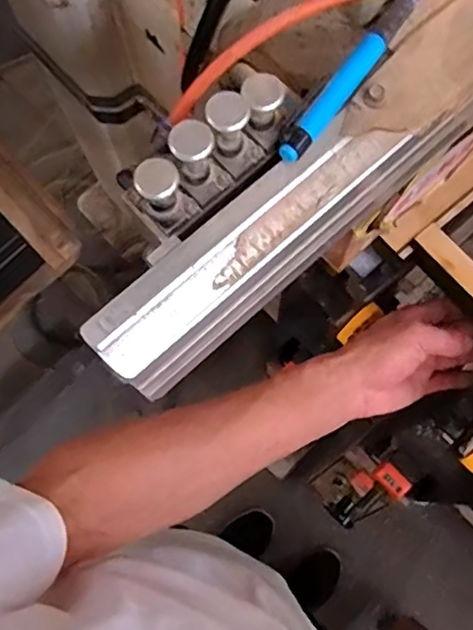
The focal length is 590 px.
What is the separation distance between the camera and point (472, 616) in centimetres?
132.0

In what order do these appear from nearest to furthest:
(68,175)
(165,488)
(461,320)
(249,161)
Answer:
(249,161) < (165,488) < (461,320) < (68,175)

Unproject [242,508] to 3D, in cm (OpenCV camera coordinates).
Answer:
(1.5, 48.1, 143.5)

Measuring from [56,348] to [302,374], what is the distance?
52.59 inches

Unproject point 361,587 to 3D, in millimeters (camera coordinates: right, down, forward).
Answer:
(327, 712, 1484)

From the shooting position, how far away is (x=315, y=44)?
36.7 centimetres

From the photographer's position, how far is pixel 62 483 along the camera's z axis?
0.396m

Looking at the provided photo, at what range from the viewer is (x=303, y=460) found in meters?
1.420

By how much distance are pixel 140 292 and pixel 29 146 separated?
1.675m

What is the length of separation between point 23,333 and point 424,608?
1.268m

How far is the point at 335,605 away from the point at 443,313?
1236mm

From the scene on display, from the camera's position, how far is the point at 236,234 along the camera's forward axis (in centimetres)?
27.9

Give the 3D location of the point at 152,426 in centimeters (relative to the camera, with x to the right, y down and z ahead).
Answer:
(-6.1, 8.2, 42.8)

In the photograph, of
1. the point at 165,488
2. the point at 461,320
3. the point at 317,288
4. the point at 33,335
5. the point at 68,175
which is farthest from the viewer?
the point at 68,175

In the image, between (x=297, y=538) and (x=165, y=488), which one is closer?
(x=165, y=488)

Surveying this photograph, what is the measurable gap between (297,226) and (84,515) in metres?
0.248

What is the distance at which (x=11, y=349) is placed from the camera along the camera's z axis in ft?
5.427

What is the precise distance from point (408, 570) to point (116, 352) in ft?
4.649

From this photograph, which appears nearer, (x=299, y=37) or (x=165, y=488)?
(x=299, y=37)

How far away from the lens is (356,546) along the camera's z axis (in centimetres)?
151.7

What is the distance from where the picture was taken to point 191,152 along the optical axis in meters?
0.252

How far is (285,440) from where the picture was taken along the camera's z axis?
1.487ft

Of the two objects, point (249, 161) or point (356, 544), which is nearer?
point (249, 161)
